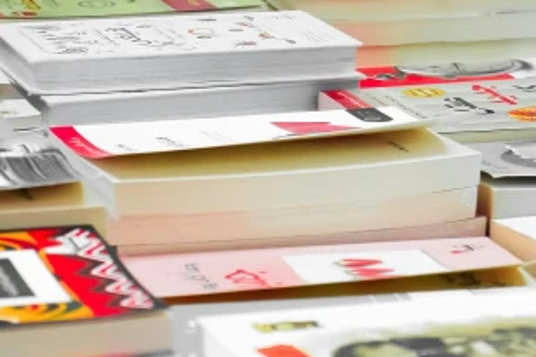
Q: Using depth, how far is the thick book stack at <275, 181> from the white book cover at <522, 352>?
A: About 23 centimeters
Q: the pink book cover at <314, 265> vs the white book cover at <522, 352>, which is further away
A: The pink book cover
